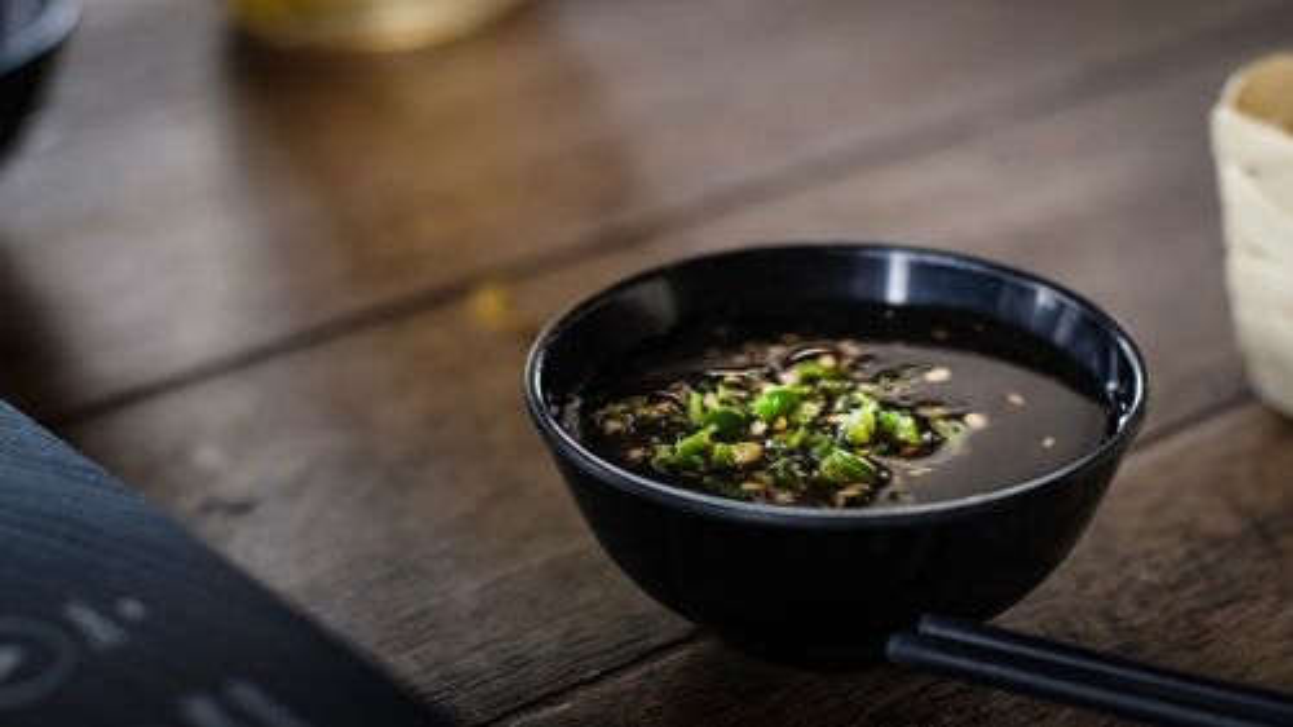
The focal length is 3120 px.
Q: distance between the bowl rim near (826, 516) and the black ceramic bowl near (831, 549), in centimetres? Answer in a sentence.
The actual distance between the bowl rim near (826, 516) and the black ceramic bowl near (831, 549) is close to 0.9 centimetres.
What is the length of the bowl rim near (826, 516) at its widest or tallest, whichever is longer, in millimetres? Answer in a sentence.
Taking its longest dimension, the bowl rim near (826, 516) measures about 115 millimetres.
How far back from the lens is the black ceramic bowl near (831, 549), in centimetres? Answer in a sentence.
Measured from the camera, the black ceramic bowl near (831, 549) is 56.1 centimetres away.
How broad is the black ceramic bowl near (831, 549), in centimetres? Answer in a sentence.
The black ceramic bowl near (831, 549) is roughly 10.4 centimetres across.
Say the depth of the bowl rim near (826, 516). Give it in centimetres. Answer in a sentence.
Seen from the camera, the bowl rim near (826, 516) lies at a depth of 55.5 centimetres.
